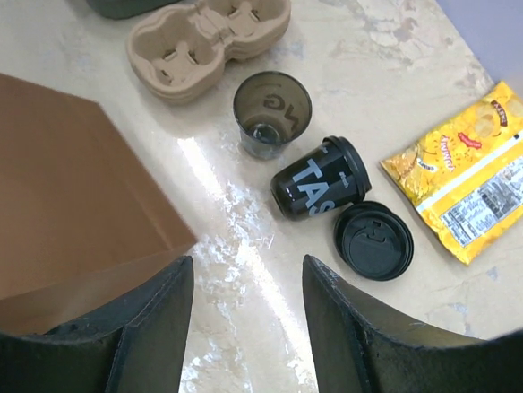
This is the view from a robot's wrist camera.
Query: distance from fingertips to the yellow packet at column 465, row 175?
Result: The gap is 44.0 centimeters.
Query: How much distance separates the camera from the cup at column 328, row 179?
Result: 40.2 centimeters, roughly.
Query: Under 10 centimeters from my fingertips to the black lid at column 373, row 240?
Result: No
Query: What distance is the brown bag at column 65, row 222 from the robot's fingertips?
Result: Approximately 16.9 centimeters.
Query: Is the cup at column 328, row 179 to the gripper's left or to its right?
Result: I'm going with right.
